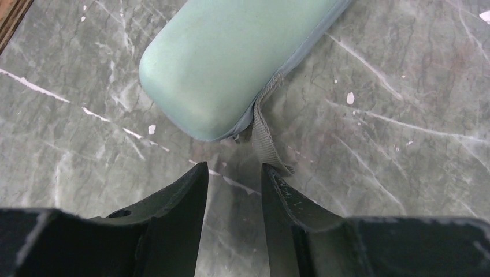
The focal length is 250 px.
With x growing to the right, is centre_x minus the wooden board @ (14, 14)'s x greater than zero?
yes
Scanning sideways across the image, starting from which edge, right or left, would the wooden board @ (14, 14) turn up sooner?
left
